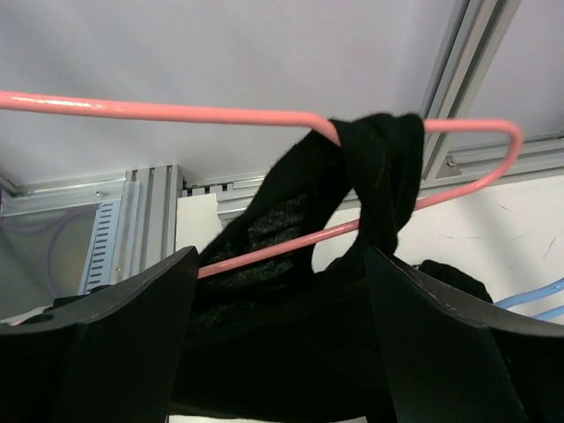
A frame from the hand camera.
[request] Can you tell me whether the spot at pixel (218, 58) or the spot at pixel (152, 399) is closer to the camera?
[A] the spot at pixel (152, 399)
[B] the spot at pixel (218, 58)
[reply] A
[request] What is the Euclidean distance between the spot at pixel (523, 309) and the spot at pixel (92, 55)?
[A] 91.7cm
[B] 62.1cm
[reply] B
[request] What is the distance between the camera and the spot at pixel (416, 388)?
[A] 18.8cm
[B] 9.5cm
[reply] B
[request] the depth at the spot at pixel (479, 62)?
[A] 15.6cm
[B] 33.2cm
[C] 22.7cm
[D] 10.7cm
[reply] B
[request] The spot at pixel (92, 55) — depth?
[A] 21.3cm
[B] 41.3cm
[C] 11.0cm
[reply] B
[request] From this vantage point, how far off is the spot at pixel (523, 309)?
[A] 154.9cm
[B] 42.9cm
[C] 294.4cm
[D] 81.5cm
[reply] B
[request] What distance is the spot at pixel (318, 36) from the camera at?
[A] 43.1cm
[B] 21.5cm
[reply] A
